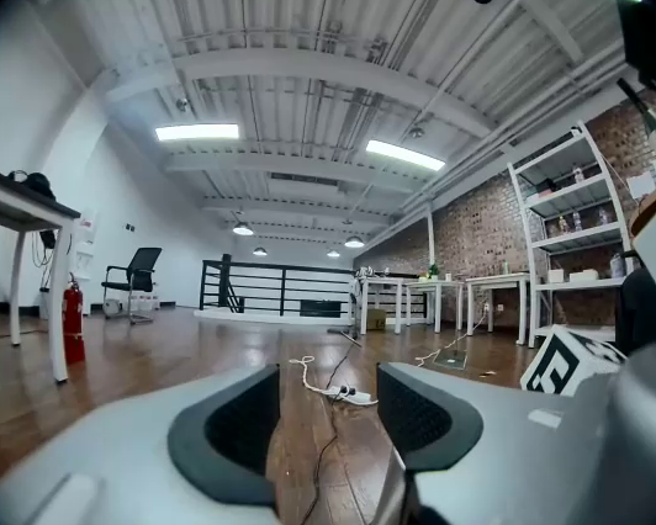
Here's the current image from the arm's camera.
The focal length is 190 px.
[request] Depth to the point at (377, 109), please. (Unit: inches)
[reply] 83.7
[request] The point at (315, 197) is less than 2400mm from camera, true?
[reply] no
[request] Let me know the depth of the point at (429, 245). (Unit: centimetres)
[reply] 372.2
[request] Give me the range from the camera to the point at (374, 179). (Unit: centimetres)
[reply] 342.5
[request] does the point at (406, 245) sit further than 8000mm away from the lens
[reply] no
